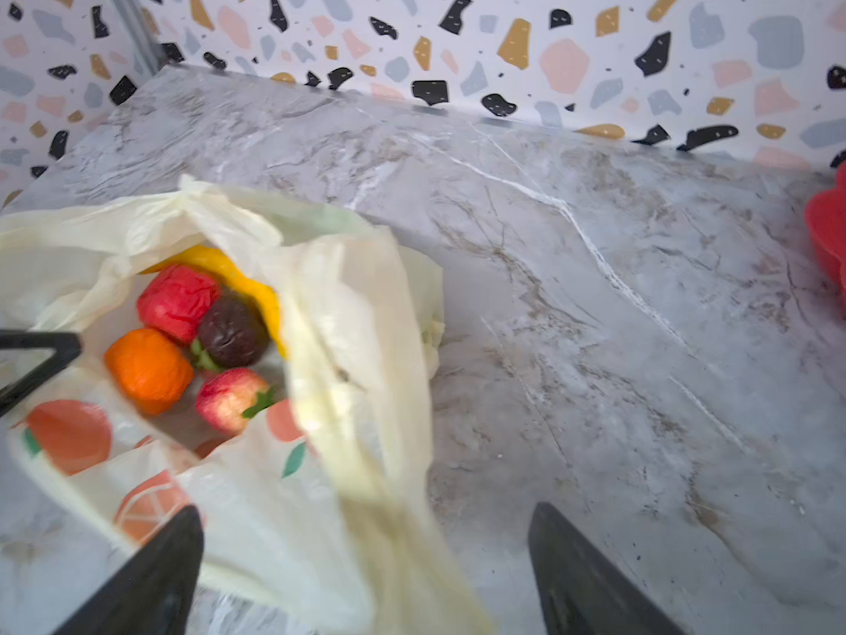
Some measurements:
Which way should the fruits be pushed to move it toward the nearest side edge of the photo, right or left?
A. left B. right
A. left
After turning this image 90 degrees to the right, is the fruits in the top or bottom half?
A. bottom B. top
B. top
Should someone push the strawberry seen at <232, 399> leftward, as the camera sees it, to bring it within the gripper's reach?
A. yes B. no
B. no
